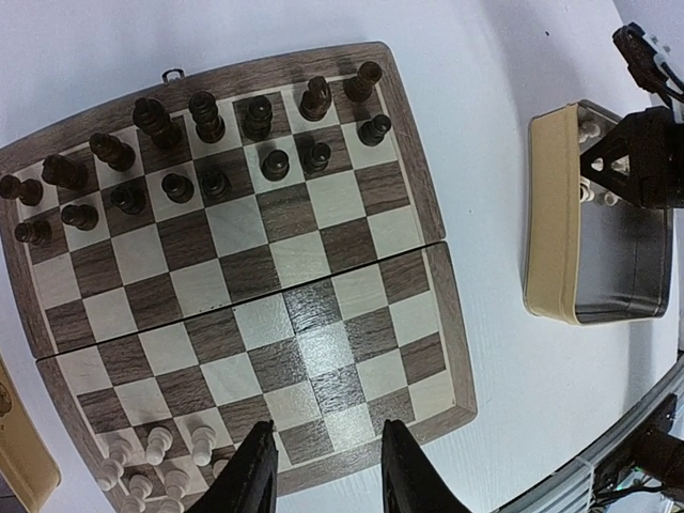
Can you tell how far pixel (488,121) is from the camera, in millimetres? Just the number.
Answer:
269
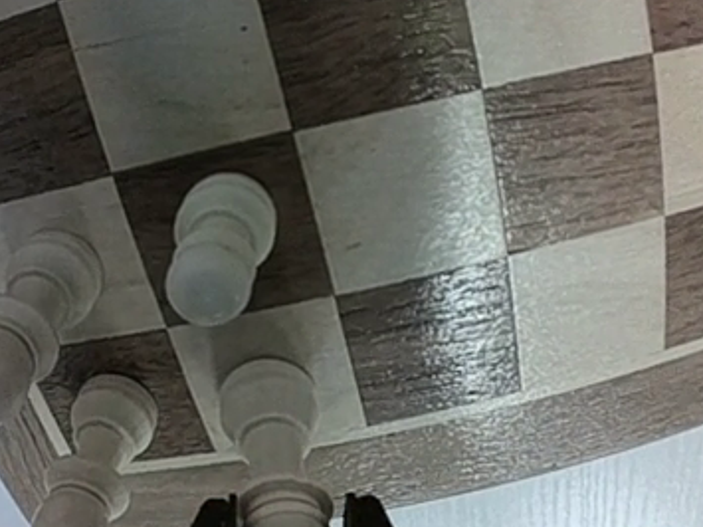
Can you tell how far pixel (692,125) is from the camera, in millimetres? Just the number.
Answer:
107
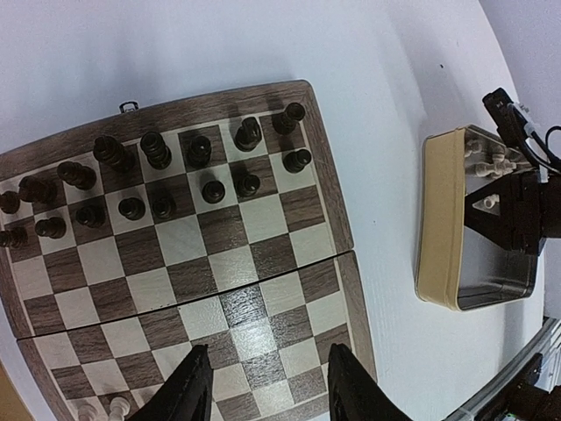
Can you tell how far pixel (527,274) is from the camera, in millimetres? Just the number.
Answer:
288
